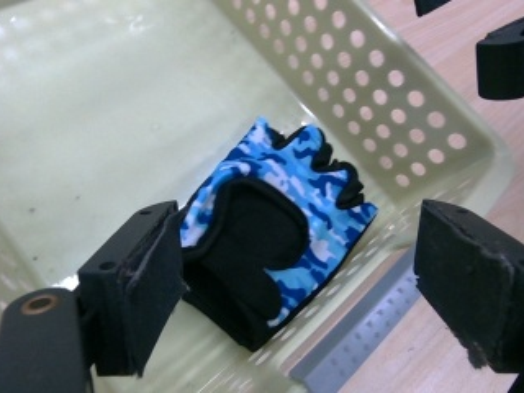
### will need to grip the blue camouflage fingerless glove at (277, 212), how wide is it
~8.1cm

### Which is at less depth: the basket at (97, 95) or the blue camouflage fingerless glove at (277, 212)?
the blue camouflage fingerless glove

### Checking: how far is the basket at (97, 95) from the blue camouflage fingerless glove at (277, 212)?
~13.6cm

